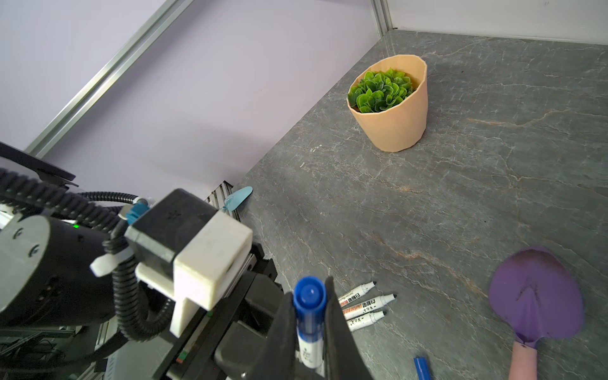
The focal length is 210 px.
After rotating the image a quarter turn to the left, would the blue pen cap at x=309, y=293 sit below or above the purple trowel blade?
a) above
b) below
b
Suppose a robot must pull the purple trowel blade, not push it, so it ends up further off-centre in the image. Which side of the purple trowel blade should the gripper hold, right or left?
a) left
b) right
b
